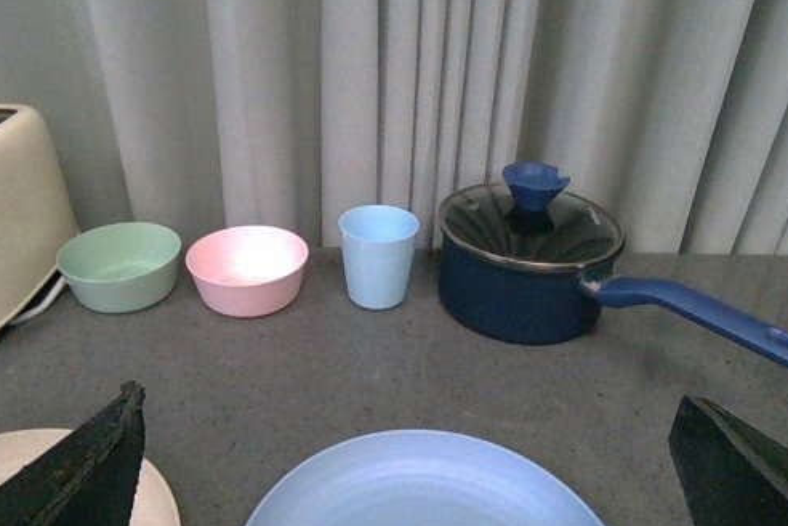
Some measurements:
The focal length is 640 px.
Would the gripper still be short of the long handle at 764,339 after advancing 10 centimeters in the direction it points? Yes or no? Yes.
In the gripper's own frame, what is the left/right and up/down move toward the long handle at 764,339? 27.1 centimeters to the right, 18.5 centimeters down.
